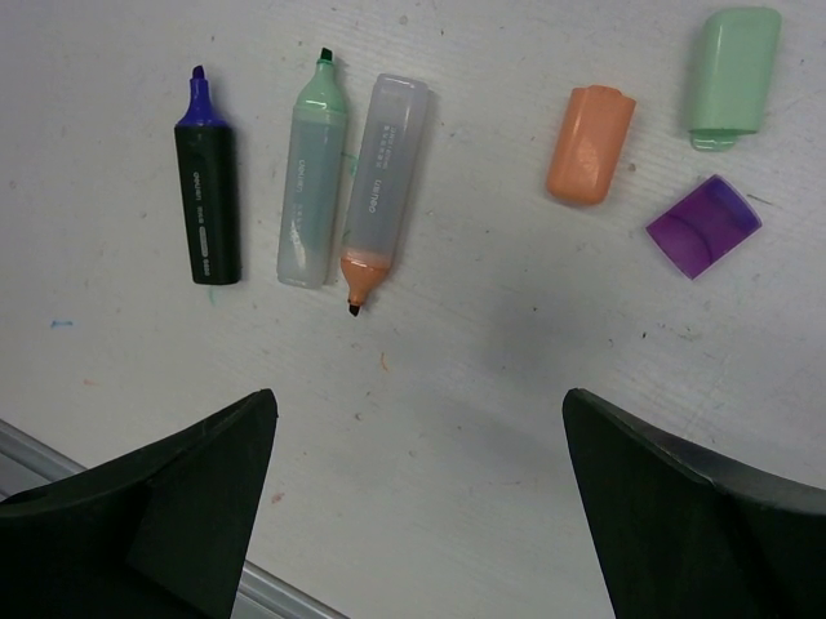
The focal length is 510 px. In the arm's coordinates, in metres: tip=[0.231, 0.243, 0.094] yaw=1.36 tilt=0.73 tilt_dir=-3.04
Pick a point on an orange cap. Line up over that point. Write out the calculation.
Orange cap: pixel (598, 116)
Spot straight below the gripper: (469, 323)
Gap right in the picture ≈ 0.049 m
Gap up in the picture ≈ 0.083 m
Picture right, in the arm's axes = (cos(yaw), sin(yaw)) = (cos(1.36), sin(1.36)) = (0.209, 0.978)
Picture up, in the arm's axes = (-sin(yaw), cos(yaw)) = (-0.978, 0.209)
Move = gap right * picture right + gap up * picture up = 0.049 * (0.209, 0.978) + 0.083 * (-0.978, 0.209) = (-0.071, 0.065) m
Target = tip + move = (0.231, 0.243) + (-0.071, 0.065) = (0.160, 0.308) m
Length of the move = sqrt((-0.071)^2 + 0.065^2) = 0.096 m
Lined up before the move (within 0.02 m)? 0.096 >= 0.02, so no
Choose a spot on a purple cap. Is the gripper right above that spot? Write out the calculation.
Purple cap: pixel (713, 219)
Spot straight below the gripper: (469, 323)
Gap right in the picture ≈ 0.091 m
Gap up in the picture ≈ 0.046 m
Picture right, in the arm's axes = (cos(yaw), sin(yaw)) = (cos(1.36), sin(1.36)) = (0.209, 0.978)
Picture up, in the arm's axes = (-sin(yaw), cos(yaw)) = (-0.978, 0.209)
Move = gap right * picture right + gap up * picture up = 0.091 * (0.209, 0.978) + 0.046 * (-0.978, 0.209) = (-0.026, 0.099) m
Target = tip + move = (0.231, 0.243) + (-0.026, 0.099) = (0.205, 0.342) m
Length of the move = sqrt((-0.026)^2 + 0.099^2) = 0.102 m
Lined up (within 0.02 m)? 0.102 >= 0.02, so no
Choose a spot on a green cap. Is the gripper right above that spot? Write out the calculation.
Green cap: pixel (738, 41)
Spot straight below the gripper: (469, 323)
Gap right in the picture ≈ 0.093 m
Gap up in the picture ≈ 0.105 m
Picture right, in the arm's axes = (cos(yaw), sin(yaw)) = (cos(1.36), sin(1.36)) = (0.209, 0.978)
Picture up, in the arm's axes = (-sin(yaw), cos(yaw)) = (-0.978, 0.209)
Move = gap right * picture right + gap up * picture up = 0.093 * (0.209, 0.978) + 0.105 * (-0.978, 0.209) = (-0.083, 0.113) m
Target = tip + move = (0.231, 0.243) + (-0.083, 0.113) = (0.148, 0.356) m
Length of the move = sqrt((-0.083)^2 + 0.113^2) = 0.140 m
Lined up (within 0.02 m)? 0.140 >= 0.02, so no
